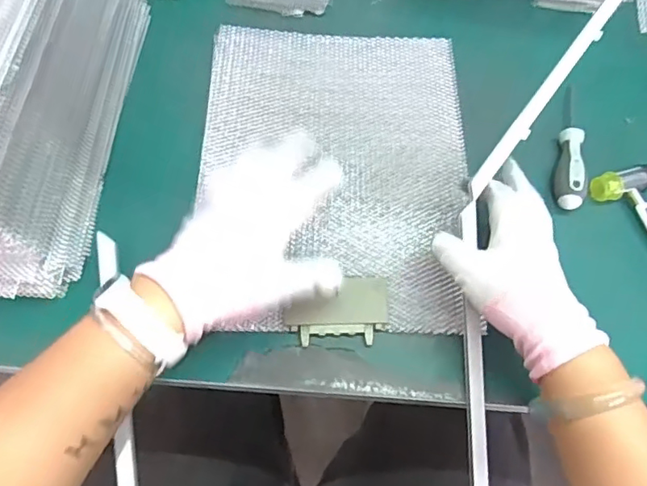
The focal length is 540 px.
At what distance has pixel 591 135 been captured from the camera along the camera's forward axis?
0.54 m

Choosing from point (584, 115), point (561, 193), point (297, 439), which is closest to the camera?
point (561, 193)

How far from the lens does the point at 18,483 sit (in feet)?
0.97

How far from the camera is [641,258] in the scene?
19.29 inches

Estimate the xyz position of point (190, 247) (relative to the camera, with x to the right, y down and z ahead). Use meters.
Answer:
(-0.094, 0.003, 0.387)

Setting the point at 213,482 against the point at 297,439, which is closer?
the point at 213,482

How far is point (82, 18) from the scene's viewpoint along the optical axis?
18.17 inches

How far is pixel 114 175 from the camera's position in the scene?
522 millimetres

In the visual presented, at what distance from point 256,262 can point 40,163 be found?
179mm

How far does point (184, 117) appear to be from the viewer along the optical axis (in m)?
0.56

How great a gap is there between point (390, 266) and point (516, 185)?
0.406 ft

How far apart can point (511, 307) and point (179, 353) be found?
0.732 feet

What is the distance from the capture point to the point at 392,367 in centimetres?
43.7

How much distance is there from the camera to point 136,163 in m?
0.53

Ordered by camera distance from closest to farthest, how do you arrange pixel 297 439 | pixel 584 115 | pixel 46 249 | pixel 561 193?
pixel 46 249 < pixel 561 193 < pixel 584 115 < pixel 297 439

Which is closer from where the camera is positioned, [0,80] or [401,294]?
[0,80]

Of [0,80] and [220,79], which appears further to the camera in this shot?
[220,79]

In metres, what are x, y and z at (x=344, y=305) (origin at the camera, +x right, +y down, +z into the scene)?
(0.018, 0.052, 0.449)

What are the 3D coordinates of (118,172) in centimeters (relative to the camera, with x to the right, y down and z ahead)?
(-19.8, -6.8, 52.5)

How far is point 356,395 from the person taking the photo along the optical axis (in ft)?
1.40

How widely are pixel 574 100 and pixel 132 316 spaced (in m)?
0.47

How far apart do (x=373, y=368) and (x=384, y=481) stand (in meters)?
0.16

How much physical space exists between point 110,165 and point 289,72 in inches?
7.90
